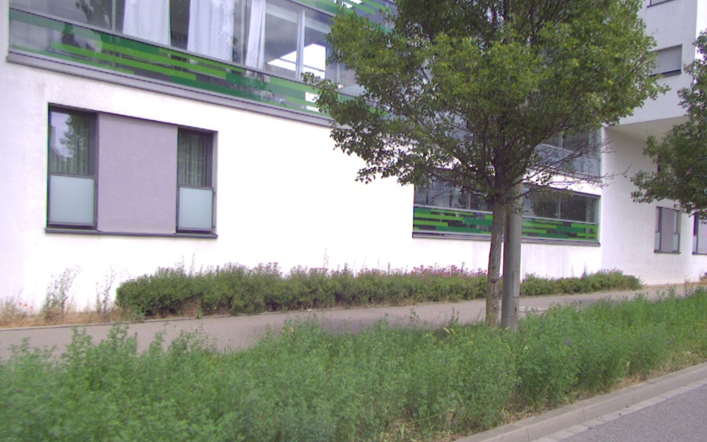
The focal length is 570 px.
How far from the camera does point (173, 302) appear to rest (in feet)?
33.9

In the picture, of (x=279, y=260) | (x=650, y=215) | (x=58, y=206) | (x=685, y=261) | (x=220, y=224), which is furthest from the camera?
(x=685, y=261)

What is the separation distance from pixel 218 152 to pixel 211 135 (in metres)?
0.45

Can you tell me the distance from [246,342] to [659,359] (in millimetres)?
5463

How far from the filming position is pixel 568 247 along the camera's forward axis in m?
23.3

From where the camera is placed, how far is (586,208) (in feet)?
91.3

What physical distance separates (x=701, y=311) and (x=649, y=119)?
562 inches

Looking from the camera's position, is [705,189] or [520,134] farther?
[705,189]

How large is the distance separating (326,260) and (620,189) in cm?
1755

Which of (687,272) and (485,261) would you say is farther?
(687,272)

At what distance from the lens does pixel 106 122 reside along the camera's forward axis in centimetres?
1104

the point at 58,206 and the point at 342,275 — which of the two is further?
the point at 342,275

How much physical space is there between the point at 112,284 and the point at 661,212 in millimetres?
28054

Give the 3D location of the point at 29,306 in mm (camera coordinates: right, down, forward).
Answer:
(-5835, 1482, 9779)

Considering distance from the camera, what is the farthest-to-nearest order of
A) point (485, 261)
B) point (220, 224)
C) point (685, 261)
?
point (685, 261)
point (485, 261)
point (220, 224)

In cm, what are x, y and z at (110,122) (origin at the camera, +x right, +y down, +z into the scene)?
(-484, -188, 1108)

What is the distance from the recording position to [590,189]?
2447 cm

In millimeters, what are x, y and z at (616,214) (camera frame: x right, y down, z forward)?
(11744, -232, 26155)

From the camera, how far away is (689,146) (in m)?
14.9

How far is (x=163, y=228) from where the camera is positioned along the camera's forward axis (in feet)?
38.6

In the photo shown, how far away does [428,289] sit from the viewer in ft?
49.7

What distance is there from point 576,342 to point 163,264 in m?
8.45

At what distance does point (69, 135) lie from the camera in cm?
1093
